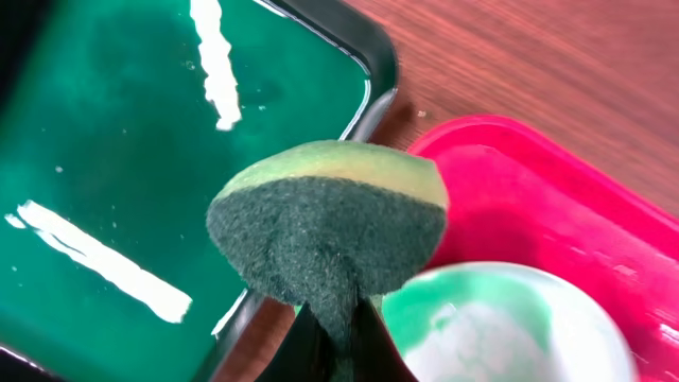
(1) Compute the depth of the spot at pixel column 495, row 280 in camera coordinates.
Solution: That's 19.7cm.
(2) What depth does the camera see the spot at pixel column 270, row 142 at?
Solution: The spot at pixel column 270, row 142 sits about 19.0cm away.
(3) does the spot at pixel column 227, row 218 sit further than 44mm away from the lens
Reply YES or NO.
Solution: YES.
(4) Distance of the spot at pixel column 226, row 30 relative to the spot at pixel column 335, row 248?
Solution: Roughly 15.8cm.
